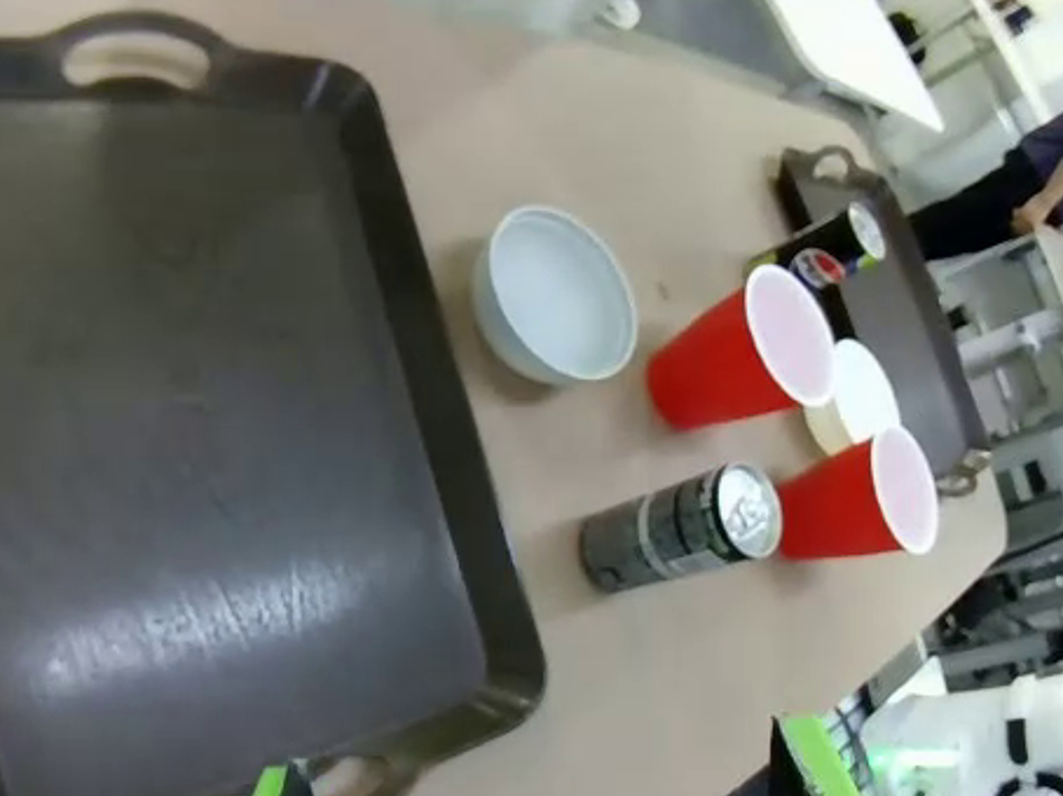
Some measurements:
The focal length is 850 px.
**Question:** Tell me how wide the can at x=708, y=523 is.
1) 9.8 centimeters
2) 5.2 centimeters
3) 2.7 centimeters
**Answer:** 2

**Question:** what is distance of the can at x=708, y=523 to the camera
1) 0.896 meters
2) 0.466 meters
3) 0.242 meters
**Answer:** 2

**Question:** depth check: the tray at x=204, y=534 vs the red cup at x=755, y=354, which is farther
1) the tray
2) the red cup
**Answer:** 2

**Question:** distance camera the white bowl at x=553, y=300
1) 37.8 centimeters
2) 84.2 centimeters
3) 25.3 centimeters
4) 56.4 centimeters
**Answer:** 4

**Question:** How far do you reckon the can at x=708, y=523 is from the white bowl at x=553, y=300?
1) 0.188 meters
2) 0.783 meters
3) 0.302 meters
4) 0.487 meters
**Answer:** 1

